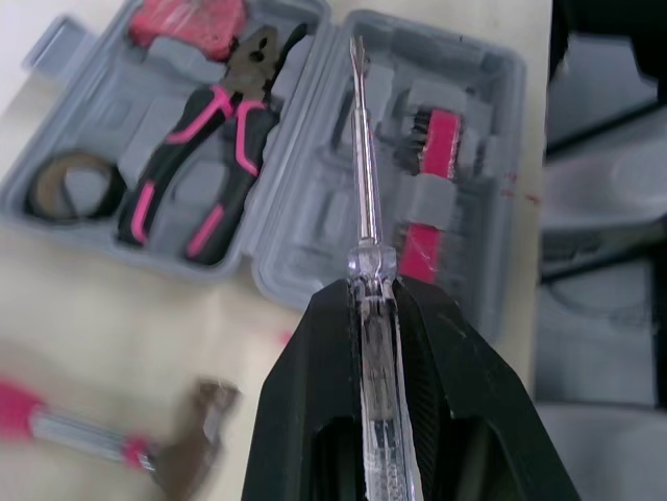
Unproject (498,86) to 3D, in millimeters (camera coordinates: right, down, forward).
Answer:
(92, -96, 239)

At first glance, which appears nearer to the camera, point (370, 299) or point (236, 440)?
point (370, 299)

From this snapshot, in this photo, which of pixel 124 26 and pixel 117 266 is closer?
pixel 117 266

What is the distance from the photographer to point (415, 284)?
90 mm

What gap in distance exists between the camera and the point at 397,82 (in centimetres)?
23.6

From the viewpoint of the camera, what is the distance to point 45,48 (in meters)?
0.23

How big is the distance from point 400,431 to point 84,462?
161 mm

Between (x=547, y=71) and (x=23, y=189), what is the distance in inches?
12.43

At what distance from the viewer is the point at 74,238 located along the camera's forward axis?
18.8 cm

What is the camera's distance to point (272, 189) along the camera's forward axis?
20.1 cm

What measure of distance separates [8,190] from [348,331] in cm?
20.6

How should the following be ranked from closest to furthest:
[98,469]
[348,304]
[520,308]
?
1. [348,304]
2. [98,469]
3. [520,308]

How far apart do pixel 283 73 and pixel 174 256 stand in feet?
0.39

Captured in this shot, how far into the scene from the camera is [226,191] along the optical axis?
20.2 cm

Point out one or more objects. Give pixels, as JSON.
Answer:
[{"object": "clear-handled screwdriver", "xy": [362, 208]}]

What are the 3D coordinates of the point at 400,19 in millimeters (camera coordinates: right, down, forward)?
(36, -141, 249)

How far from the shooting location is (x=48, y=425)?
0.562ft

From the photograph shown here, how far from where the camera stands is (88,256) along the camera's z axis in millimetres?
196
